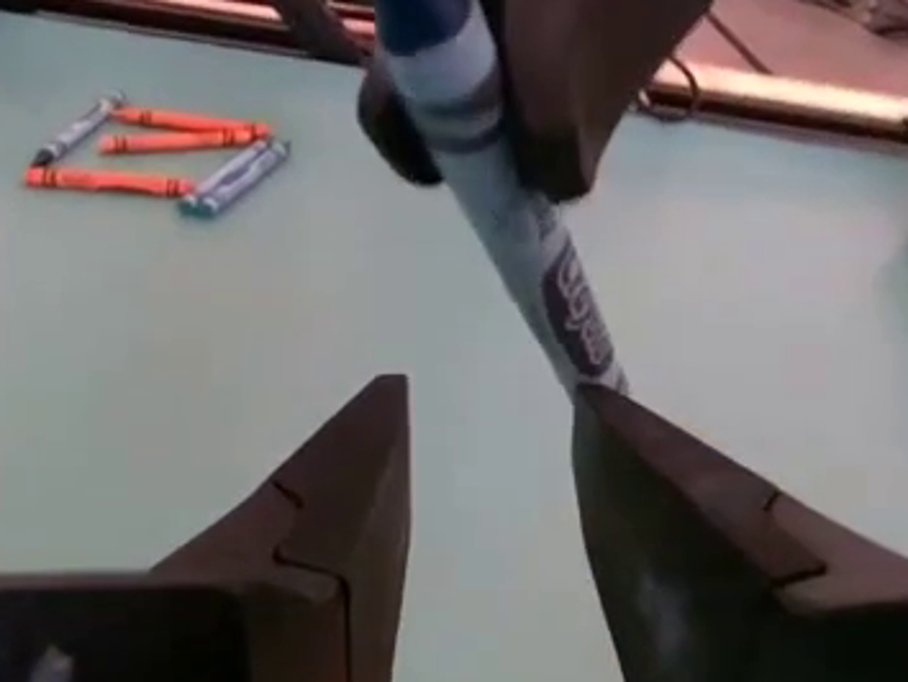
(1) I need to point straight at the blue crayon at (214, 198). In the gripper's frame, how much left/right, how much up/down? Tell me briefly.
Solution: Move the gripper 120 mm left and 59 mm down.
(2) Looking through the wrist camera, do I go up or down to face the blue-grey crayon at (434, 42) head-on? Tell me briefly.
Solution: Go up.
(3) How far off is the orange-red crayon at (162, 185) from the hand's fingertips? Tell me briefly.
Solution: Estimated at 363 mm.
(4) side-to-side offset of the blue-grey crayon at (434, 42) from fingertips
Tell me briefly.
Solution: Probably 10 mm left.
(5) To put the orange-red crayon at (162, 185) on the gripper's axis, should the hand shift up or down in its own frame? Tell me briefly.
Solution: Move down.
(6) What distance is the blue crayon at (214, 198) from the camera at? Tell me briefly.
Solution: Approximately 432 mm.
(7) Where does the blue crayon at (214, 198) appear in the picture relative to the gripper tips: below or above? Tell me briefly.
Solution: The blue crayon at (214, 198) appears above the gripper tips in the picture.
